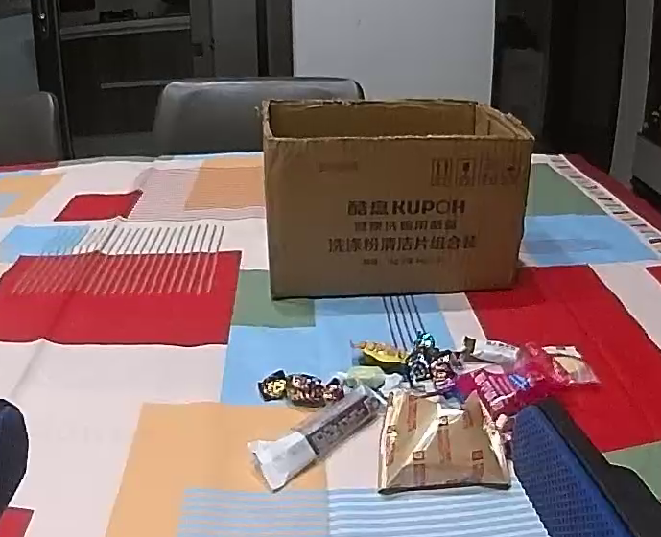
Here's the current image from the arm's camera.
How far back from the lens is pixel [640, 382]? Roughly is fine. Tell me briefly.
Pixel [640, 382] sits 42 centimetres from the camera.
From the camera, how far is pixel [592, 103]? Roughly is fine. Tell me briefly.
Judging by eye, pixel [592, 103] is 305 centimetres from the camera.
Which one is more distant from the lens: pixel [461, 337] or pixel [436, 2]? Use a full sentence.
Out of pixel [461, 337] and pixel [436, 2], the one further from the camera is pixel [436, 2].
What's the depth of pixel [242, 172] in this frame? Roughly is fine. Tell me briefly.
The distance from the camera to pixel [242, 172] is 85 centimetres.
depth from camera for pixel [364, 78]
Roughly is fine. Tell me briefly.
Pixel [364, 78] sits 163 centimetres from the camera.
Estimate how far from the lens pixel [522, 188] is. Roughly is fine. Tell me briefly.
The z-distance from the camera to pixel [522, 188] is 50 centimetres.
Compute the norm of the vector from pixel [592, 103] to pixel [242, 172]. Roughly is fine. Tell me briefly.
The distance from pixel [592, 103] to pixel [242, 172] is 285 centimetres.
